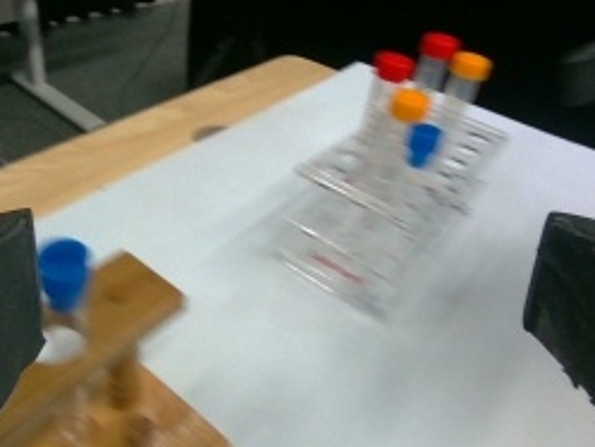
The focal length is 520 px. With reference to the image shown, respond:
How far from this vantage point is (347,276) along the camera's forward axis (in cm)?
32.2

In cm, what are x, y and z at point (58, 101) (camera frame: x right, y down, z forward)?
(-78.4, -40.0, 161.4)

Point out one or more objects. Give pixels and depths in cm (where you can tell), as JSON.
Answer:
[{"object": "wooden tube rack", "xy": [123, 402], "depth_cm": 22.5}, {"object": "clear rack", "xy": [390, 213]}]

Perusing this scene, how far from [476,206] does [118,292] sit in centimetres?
33.1

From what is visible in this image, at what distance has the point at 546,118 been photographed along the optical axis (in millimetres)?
1009

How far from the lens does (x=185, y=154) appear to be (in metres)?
0.427

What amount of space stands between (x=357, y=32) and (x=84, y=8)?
1543 mm

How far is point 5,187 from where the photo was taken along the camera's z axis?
0.382 m

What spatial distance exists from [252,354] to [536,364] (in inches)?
6.54

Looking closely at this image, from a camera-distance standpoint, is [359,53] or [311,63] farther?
[359,53]

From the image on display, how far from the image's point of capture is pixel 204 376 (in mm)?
267

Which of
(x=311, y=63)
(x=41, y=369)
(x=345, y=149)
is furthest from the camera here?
(x=311, y=63)

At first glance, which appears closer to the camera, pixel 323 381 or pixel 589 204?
pixel 323 381

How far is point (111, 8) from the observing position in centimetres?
233.6

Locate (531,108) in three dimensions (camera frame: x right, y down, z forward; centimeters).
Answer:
(43.2, -21.5, 102.0)

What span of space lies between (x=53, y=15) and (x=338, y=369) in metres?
2.336

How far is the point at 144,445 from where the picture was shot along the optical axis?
16.5cm

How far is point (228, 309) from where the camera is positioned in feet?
1.003
